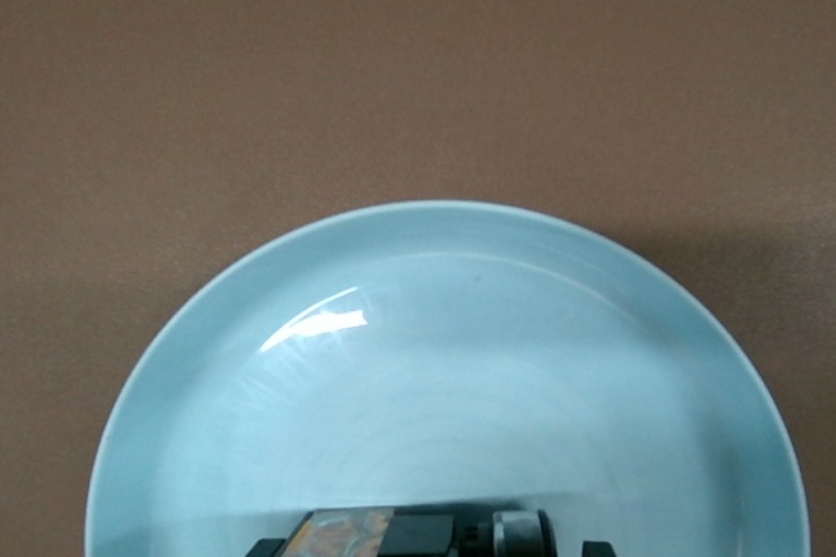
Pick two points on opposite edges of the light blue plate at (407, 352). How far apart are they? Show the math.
Real size: about 17.6 cm
Opposite edges: (97, 459), (794, 459)
Size in the image = 794 - 97 = 697 px
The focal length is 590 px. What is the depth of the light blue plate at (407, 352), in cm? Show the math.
Distance = focal length * real size / size in the image = 590 * 17.6 / 697 = 14.9 cm
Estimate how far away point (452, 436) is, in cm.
15.9
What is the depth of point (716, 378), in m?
0.148
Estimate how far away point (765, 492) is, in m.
0.150
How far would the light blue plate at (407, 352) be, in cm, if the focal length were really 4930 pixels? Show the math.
Distance = focal length * real size / size in the image = 4930 * 17.6 / 697 = 124.5 cm
